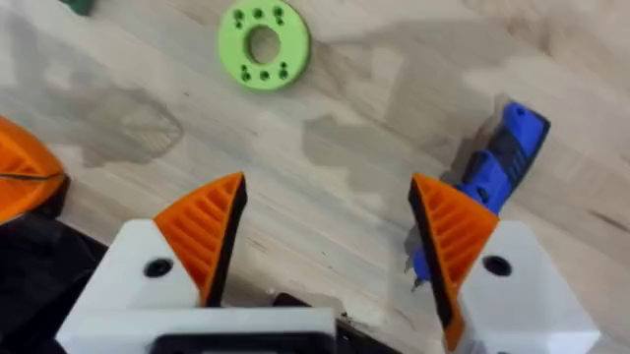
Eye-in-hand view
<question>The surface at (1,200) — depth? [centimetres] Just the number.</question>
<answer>26.0</answer>
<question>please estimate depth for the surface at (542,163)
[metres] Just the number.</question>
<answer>0.371</answer>
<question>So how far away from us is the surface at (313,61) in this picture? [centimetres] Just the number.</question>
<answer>36.6</answer>
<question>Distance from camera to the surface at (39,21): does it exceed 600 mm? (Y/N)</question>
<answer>N</answer>
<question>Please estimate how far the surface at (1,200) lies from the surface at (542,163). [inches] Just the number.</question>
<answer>18.7</answer>
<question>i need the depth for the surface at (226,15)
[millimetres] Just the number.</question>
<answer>343</answer>
